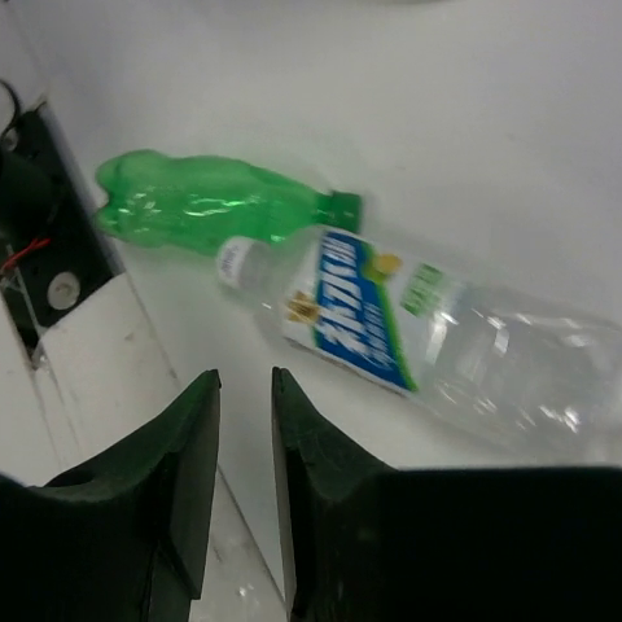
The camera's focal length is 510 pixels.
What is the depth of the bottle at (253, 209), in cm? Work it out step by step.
Real span ≈ 15.0 cm
Edge pixels: (108, 197), (359, 218)
Span in the image = √((359 − 108)² + (218 − 197)²) = 252 px
Distance = focal length × real span / span in the image = 510 × 15.0 / 252 = 30.4 cm
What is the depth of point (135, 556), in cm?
6.6
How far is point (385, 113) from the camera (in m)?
0.311
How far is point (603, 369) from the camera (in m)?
0.193
